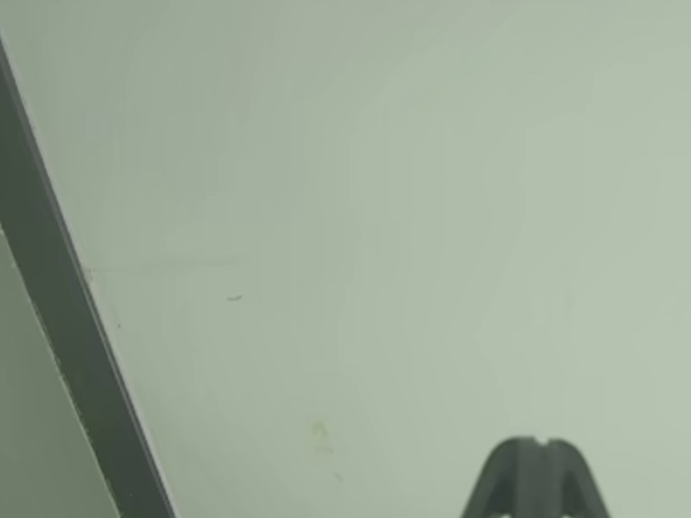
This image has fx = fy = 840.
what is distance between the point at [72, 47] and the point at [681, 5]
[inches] roughly 15.9 inches
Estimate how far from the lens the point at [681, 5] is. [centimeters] Depth: 52.6 centimeters.
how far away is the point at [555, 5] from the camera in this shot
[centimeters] Estimated at 54.9 centimeters.
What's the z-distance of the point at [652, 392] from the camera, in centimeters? Estimated at 59.5 centimeters.
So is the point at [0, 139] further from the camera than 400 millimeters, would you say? Yes.
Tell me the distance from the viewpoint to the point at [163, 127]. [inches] 25.4 inches, roughly.
